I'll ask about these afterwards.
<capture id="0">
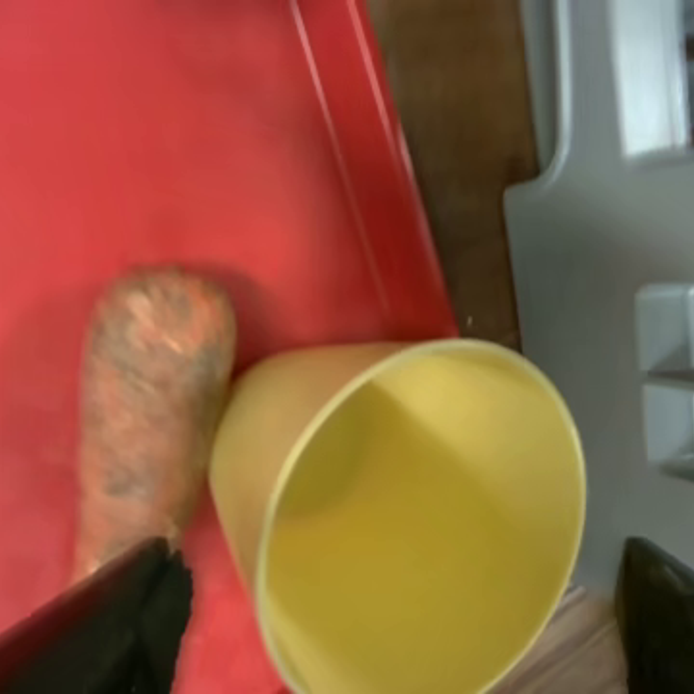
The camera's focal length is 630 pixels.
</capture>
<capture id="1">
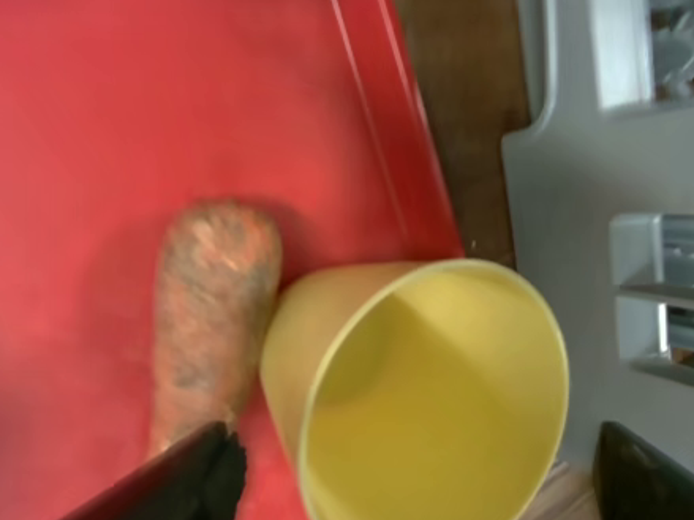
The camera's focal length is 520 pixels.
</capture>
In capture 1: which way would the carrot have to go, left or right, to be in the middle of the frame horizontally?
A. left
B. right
B
